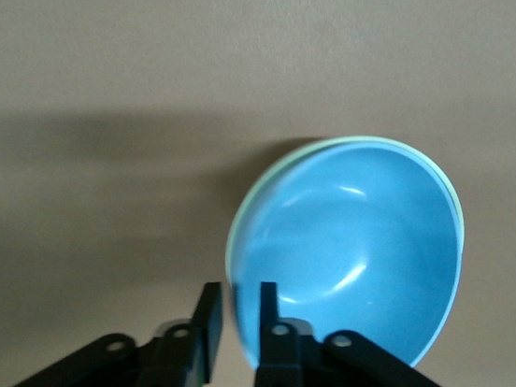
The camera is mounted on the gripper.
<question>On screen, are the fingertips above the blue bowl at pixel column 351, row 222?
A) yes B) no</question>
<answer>B)</answer>
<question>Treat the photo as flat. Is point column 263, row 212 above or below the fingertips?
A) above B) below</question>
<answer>A)</answer>
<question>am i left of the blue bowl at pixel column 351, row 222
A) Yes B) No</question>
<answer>A)</answer>
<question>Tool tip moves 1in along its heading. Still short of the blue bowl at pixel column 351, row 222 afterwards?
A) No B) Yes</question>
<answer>B)</answer>
